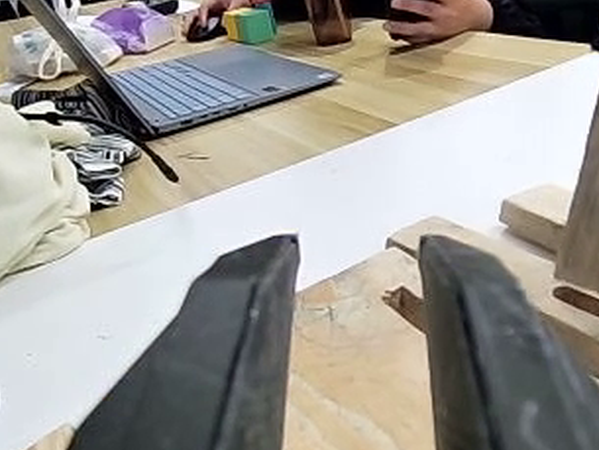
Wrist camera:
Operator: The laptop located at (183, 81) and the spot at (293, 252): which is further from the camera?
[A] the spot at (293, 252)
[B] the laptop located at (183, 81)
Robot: B
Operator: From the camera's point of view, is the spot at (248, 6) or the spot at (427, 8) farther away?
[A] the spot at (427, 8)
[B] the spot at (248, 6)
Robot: B
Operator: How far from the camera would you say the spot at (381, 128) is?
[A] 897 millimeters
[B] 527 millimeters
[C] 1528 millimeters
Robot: B
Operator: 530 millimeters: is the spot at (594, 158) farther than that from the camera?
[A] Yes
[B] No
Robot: B
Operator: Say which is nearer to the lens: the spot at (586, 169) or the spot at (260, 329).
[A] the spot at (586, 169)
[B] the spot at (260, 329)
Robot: B
